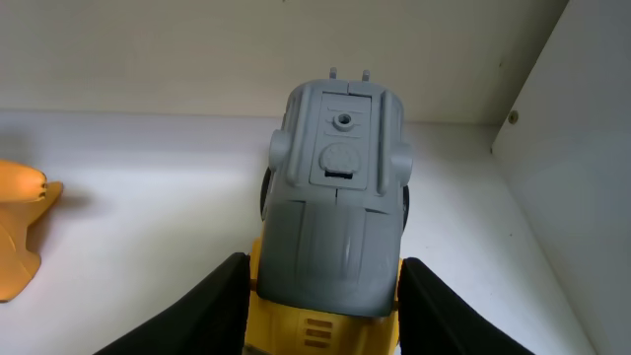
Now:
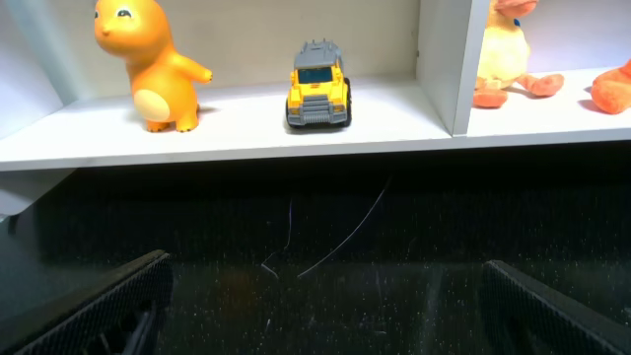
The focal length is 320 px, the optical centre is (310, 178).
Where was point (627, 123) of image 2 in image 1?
out of view
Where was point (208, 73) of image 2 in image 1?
[33, 182]
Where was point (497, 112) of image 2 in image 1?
out of view
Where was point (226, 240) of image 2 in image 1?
out of view
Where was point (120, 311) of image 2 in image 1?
on the gripper
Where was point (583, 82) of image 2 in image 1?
out of view
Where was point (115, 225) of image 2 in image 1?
out of view
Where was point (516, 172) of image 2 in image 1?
out of view
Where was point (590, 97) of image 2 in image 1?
out of view
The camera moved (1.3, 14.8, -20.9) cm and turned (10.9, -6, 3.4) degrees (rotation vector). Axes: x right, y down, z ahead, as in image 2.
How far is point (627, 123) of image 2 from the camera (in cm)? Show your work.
Match in image 1: out of view, so can't triangulate
Depth by eye ≈ 27.6 cm
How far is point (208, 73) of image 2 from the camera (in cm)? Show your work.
Match in image 1: (33, 182)
Lens distortion: small
Corrected for the turn = (33, 182) rotated by (-10.9, 6, -3.4) degrees = (84, 256)
Parallax in y = 256 − 73 = 183 px
Pixels from centre = 256 − 178 = 78 px
Depth = (focal length × move down − pixels from centre × move ahead) ÷ parallax = (320 × 14.8 − 78 × (-20.9)) ÷ 183 = (4736 − (-1630.2)) ÷ 183 = 6366.2 ÷ 183 = 34.8 cm
